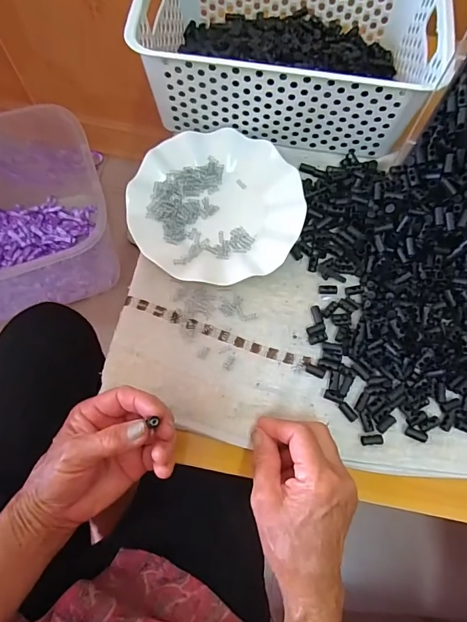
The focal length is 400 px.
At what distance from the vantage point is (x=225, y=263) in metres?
0.412

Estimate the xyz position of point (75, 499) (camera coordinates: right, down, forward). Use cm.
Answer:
(-12.5, 14.9, 31.9)

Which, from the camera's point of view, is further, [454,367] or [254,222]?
[254,222]

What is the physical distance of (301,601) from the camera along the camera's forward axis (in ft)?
0.923

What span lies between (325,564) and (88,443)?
7.59 inches

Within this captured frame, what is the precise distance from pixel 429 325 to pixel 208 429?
0.769 ft

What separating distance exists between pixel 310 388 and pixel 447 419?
0.127 m

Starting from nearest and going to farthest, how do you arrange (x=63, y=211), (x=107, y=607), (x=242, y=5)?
(x=107, y=607) < (x=242, y=5) < (x=63, y=211)

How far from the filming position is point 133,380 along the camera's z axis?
15.21 inches

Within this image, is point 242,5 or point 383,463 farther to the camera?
point 242,5

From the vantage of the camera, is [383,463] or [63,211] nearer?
[383,463]

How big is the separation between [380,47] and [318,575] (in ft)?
1.913

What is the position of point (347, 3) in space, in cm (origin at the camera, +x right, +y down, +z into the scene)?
(13.7, -36.9, 48.4)

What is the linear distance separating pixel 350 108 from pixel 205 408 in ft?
1.074

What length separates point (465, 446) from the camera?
0.368m

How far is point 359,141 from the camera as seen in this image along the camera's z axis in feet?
1.467

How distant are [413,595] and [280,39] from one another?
93.3 centimetres

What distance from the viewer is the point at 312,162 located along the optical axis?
464mm

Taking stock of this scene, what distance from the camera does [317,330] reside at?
0.398m

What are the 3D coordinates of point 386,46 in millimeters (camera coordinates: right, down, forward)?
(193, -333, 510)

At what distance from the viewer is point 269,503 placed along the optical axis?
0.306 meters

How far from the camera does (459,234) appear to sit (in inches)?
15.51

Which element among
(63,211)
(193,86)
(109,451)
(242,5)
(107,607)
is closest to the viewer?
(109,451)
